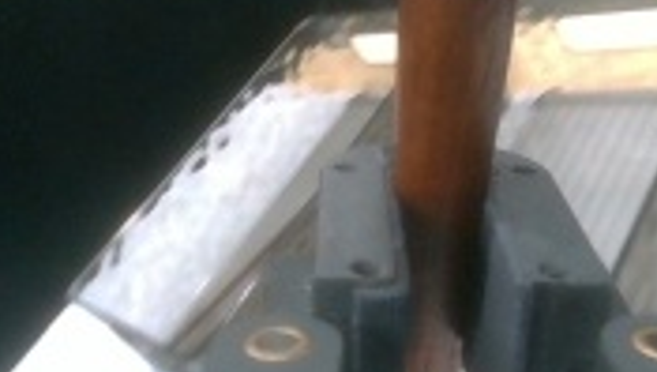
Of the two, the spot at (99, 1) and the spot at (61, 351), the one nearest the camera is the spot at (61, 351).
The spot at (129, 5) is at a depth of 149 centimetres.
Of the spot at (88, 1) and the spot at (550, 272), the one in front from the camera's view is the spot at (550, 272).
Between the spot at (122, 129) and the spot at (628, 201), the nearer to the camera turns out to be the spot at (628, 201).
